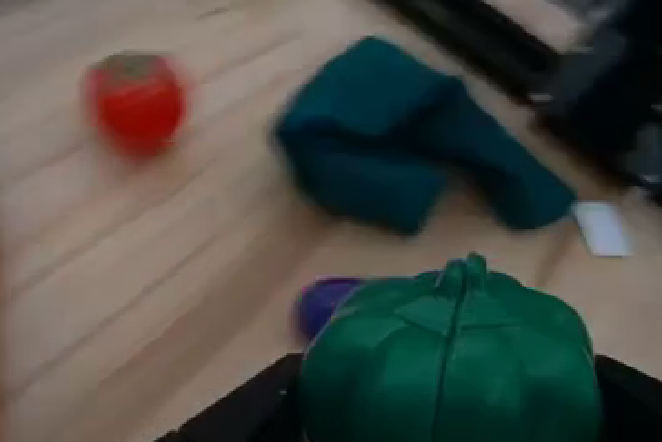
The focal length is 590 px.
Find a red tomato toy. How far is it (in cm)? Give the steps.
Pixel: (131, 80)
Edges: (135, 53), (135, 153)
Size in the image = 153 - 53 = 100 px
True size: about 5.4 cm
Depth = focal length * true size / size in the image = 590 * 5.4 / 100 = 31.9 cm
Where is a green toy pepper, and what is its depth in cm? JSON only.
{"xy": [451, 391], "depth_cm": 8.0}
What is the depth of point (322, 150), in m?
0.339
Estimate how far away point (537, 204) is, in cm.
40.9
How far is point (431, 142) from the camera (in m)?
0.384
